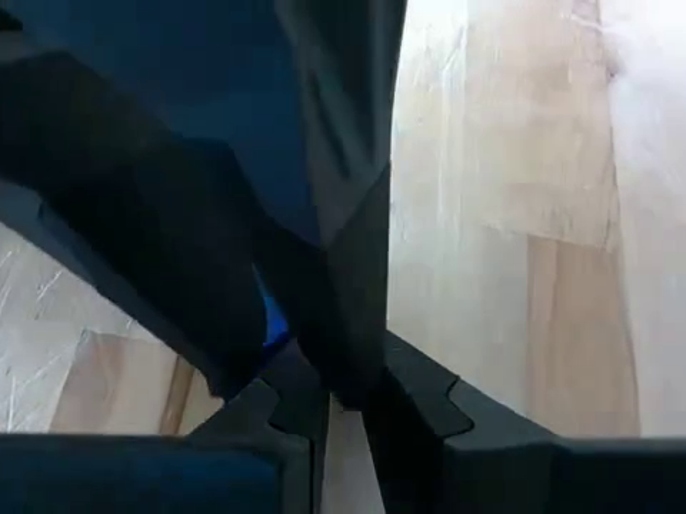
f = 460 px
1. Camera-to-pixel 523,207 range? [m]
0.138 m
2. What's the range from the camera to pixel 116,261? [m]
0.066 m
3. Tell me the distance between the camera and pixel 678,29. [m]
0.170 m
